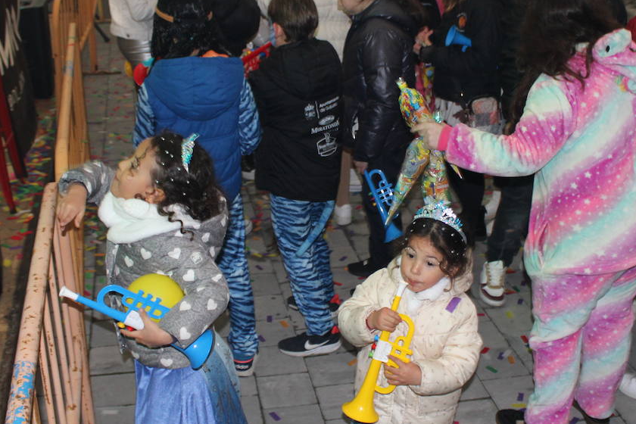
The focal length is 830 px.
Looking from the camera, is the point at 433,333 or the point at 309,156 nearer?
the point at 433,333

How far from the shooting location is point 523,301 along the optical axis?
506 cm

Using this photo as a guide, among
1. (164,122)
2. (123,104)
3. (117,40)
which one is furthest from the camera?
(123,104)

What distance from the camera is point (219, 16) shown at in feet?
18.2

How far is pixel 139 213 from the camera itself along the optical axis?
287cm

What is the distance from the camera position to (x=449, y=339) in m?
2.97

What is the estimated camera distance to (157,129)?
3825mm

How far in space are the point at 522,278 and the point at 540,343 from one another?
1779 millimetres

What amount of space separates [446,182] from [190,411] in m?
1.62

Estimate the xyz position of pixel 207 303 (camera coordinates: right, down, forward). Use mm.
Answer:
(-374, 308, 2830)

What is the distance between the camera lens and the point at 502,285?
499cm

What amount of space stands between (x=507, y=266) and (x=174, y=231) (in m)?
2.78

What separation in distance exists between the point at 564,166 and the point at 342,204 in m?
2.86

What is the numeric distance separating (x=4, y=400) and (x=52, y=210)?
147cm

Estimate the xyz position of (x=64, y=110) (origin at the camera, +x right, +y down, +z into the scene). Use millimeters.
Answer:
(-1277, -511, 4220)

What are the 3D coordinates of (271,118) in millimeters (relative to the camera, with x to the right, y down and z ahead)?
(-236, -476, 4228)

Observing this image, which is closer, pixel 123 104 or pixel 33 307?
pixel 33 307

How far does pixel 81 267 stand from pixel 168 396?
4.98ft

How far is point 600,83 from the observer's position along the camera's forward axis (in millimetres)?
3160

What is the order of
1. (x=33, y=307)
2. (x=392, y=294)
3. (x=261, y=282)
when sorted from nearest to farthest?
(x=33, y=307), (x=392, y=294), (x=261, y=282)

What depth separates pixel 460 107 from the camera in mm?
5073

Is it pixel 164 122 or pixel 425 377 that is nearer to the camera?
pixel 425 377

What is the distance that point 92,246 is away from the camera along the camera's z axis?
5638 millimetres
